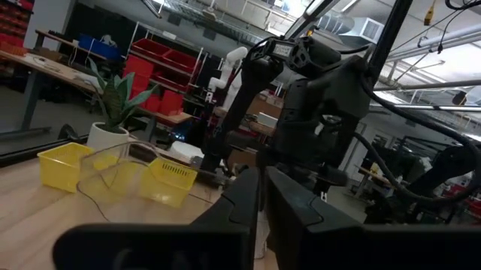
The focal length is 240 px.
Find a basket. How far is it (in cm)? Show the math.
Pixel: (55, 161)
Opposite edges: (39, 158), (80, 169)
Span in pixels = √((80 − 39)² + (169 − 158)²) = 42 px
Actual span ≈ 7.5 cm
Distance from the camera = focal length × actual span ÷ span in pixels = 240 × 7.5 ÷ 42 = 42.9 cm
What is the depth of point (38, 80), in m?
2.417
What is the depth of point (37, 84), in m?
2.426
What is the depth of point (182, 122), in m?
2.211
